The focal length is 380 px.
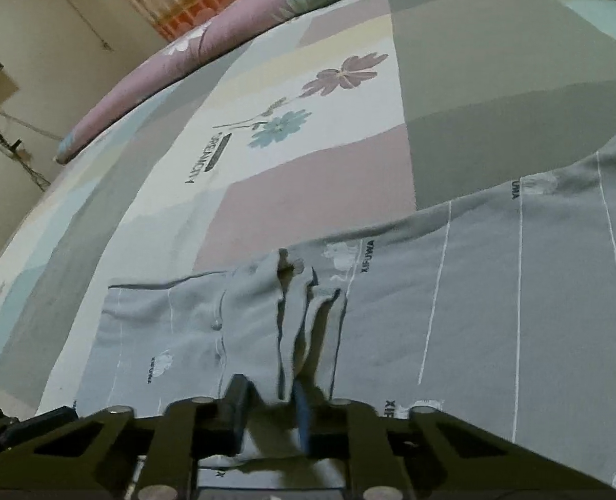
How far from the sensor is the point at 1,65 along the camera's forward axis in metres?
1.335

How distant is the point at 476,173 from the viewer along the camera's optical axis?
21.0 centimetres

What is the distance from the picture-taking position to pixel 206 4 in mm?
2106

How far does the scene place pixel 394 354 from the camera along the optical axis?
0.157 m

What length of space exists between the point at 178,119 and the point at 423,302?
1.992 ft

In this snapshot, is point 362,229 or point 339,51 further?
point 339,51

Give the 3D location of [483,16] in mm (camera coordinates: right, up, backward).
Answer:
(220, 291, -368)

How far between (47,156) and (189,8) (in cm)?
136.1

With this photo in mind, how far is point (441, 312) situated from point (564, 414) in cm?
7.1

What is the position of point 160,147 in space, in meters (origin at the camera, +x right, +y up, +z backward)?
(-0.231, 0.169, -0.566)

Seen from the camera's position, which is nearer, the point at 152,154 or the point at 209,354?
the point at 209,354

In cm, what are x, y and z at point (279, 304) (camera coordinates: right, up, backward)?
(-1.3, -2.5, -17.5)

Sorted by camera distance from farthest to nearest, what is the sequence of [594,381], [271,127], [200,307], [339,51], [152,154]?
[152,154] > [339,51] > [271,127] > [200,307] > [594,381]

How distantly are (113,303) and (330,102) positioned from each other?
28.1 cm

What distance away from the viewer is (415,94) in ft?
1.005

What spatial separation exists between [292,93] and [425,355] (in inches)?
15.12

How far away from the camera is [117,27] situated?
2.200 meters

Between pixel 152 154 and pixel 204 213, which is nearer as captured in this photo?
pixel 204 213

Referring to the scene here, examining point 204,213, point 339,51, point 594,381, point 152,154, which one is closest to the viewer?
point 594,381

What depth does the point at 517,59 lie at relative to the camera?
27.4 centimetres

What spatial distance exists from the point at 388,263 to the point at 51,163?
2.089 metres

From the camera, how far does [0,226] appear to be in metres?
1.367

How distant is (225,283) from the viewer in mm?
202
